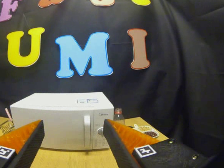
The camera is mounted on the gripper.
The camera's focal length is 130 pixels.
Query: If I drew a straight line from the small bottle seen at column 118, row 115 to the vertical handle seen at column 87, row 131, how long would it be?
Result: about 13.3 centimetres
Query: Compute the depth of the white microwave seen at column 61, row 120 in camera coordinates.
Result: about 39.6 centimetres
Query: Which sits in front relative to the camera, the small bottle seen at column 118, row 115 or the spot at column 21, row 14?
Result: the small bottle seen at column 118, row 115
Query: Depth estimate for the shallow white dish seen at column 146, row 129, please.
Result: about 62.6 centimetres
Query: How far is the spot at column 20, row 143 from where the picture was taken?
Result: about 7.7 centimetres
